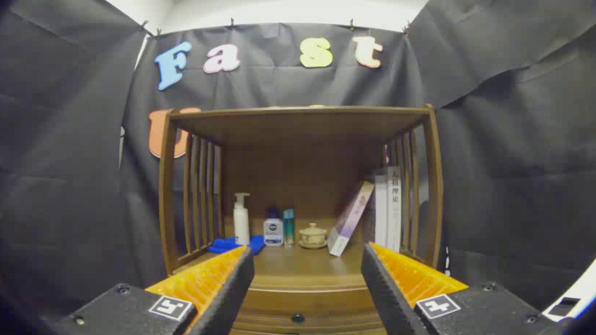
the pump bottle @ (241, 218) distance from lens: 66.7 cm
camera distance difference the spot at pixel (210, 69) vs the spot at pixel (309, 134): 63.4 cm
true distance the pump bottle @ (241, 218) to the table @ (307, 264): 25.4 cm
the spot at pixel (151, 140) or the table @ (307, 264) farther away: the spot at pixel (151, 140)
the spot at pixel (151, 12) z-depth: 156.8 cm
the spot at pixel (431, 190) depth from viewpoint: 40.5 cm
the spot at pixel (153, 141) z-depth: 106.6 cm
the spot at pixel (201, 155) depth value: 61.6 cm
